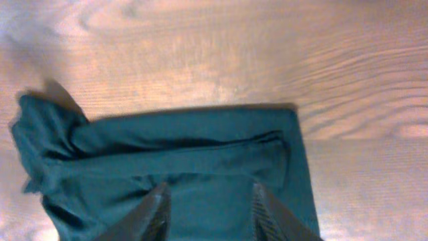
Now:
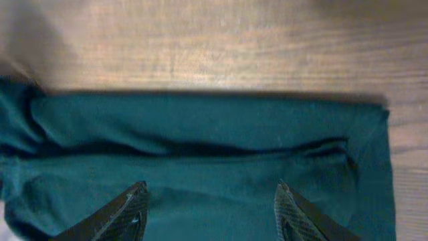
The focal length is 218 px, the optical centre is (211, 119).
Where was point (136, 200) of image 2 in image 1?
on the gripper
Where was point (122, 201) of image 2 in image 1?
on the gripper
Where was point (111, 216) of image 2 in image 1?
on the gripper
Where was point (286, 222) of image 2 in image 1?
on the gripper
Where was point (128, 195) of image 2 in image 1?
on the gripper
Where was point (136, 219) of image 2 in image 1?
on the gripper
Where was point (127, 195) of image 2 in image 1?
on the gripper
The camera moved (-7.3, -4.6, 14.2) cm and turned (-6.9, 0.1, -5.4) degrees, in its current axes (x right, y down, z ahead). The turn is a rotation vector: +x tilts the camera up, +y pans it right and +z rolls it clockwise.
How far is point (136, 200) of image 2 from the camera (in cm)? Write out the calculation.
Same point in image 1: it moves with the camera, so can't triangulate
Depth by eye ≈ 8.0 cm
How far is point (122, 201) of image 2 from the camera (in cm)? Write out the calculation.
Same point in image 1: it moves with the camera, so can't triangulate
Depth by eye ≈ 7.3 cm
